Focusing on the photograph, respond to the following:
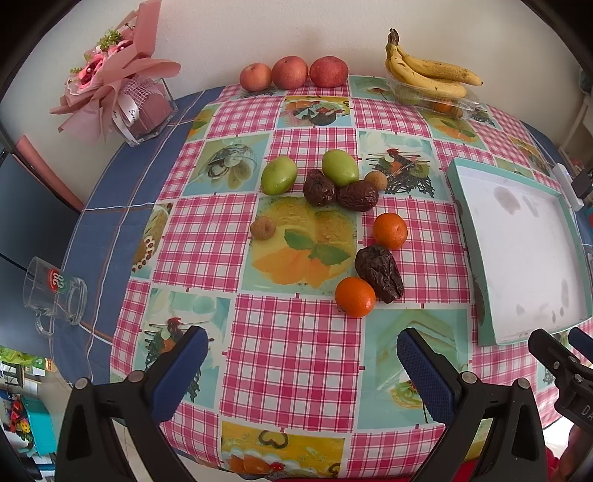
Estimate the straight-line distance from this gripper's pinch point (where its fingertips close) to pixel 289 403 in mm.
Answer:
97

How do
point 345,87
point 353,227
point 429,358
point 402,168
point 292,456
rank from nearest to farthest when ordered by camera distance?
point 429,358
point 292,456
point 353,227
point 402,168
point 345,87

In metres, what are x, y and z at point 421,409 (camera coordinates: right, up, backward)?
(0.110, -0.134, -0.152)

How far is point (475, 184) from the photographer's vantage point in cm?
23.3

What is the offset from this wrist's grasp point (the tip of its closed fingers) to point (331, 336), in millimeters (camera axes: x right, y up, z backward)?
(28, -32, -61)

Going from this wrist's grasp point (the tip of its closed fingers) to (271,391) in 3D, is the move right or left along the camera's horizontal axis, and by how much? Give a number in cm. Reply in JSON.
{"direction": "left", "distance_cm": 2.6}

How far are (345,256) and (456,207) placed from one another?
15.9 centimetres

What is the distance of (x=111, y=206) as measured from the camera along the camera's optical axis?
0.304 meters

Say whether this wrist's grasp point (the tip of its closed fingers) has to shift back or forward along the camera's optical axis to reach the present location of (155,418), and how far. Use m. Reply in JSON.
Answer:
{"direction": "back", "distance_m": 0.081}

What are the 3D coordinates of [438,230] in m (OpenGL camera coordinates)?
(0.154, 0.034, -0.219)

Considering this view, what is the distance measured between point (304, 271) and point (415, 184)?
175 mm

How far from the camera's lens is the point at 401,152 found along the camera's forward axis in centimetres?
26.5

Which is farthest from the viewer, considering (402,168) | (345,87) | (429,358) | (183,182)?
(345,87)

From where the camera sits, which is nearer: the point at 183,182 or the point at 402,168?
the point at 402,168

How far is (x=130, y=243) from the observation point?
262mm

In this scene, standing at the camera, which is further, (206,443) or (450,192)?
(450,192)

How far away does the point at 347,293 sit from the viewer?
17.8 centimetres

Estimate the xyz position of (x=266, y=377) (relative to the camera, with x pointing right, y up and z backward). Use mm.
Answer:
(-30, -103, -181)

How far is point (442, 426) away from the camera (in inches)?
5.51

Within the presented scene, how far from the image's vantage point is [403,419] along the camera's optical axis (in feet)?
0.496

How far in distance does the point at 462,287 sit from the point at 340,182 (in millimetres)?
171

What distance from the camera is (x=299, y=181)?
0.262 meters

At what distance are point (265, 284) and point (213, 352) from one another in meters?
0.084

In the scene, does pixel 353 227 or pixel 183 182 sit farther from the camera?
pixel 183 182

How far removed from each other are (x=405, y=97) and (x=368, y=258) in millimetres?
321

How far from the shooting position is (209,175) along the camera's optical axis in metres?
0.287

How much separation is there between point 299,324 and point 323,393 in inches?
2.63
